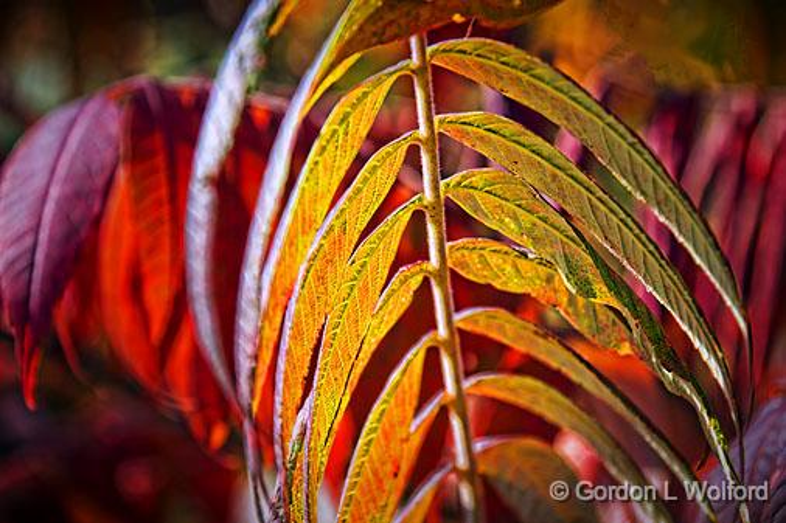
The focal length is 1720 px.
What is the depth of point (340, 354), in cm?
44.5
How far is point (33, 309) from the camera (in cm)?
56.6
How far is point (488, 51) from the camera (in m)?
0.46
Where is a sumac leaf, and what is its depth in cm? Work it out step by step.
Pixel: (326, 281)
Endpoints: (277, 461), (404, 135)
Size in the image = sqrt((404 - 277)**2 + (461 - 135)**2) = 350 px
Real size ~ 9.0 cm
Depth = focal length * real size / size in the image = 1720 * 9.0 / 350 = 44.2 cm
